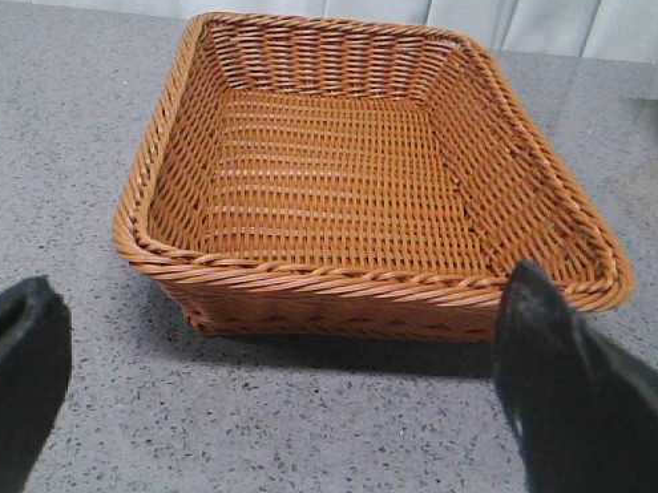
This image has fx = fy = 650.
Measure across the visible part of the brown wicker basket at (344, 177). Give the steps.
Actual size ≈ 24.4 cm
Opposite edges: (131, 171), (576, 183)
Size in the image = √((576 − 131)² + (183 − 171)²) = 445 px
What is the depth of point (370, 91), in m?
0.57
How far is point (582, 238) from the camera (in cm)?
33.5
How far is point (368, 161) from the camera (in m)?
0.48
